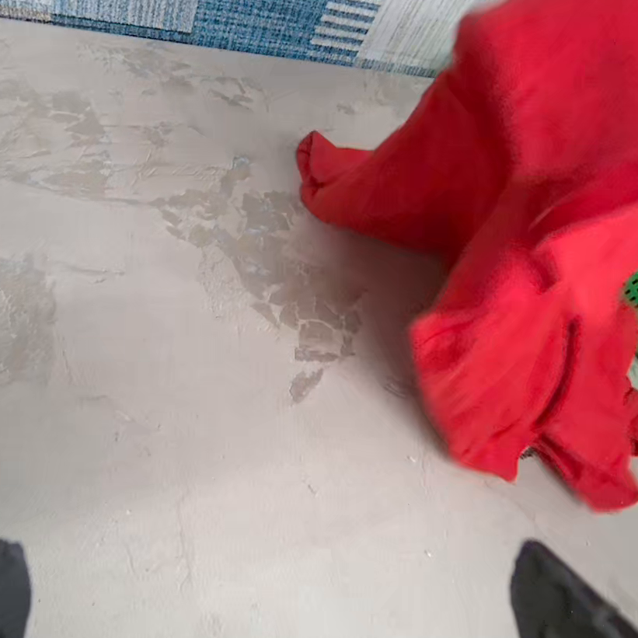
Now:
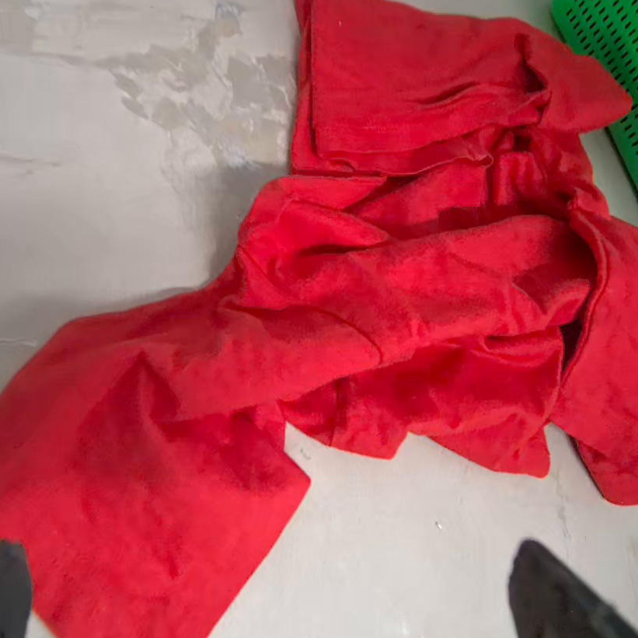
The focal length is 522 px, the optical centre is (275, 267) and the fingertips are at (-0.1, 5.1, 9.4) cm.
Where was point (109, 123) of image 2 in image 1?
[158, 244]
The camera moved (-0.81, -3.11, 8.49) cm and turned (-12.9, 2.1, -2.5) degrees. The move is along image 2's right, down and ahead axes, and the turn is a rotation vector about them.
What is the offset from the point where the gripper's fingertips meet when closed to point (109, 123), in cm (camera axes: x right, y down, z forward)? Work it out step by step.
In image 1: (158, 244)
Lens distortion: small
With the camera's turn undone = (158, 244) rotated by (12.9, -2.1, 2.5) degrees = (137, 116)
Parallax in x = 137 - 109 = 28 px
Pixels from centre = 137 - 275 = -138 px
Depth = (focal length · move right - pixels from centre · move ahead) / parallax = (522 · (-0.81) - (-138) · 8.49) / 28 = (-422.82 - (-1171.62)) / 28 = 748.8 / 28 = 26.7 cm
Right of the camera ≈ -8.5 cm
Down from the camera ≈ -6.9 cm
Offset = (right, down, depth) - fingertips = (-8.5, -6.9, 26.7) - (-0.1, 5.1, 9.4) = (-8.4, -12.0, 17.3) cm
Would closing now pinch that exact spot? no
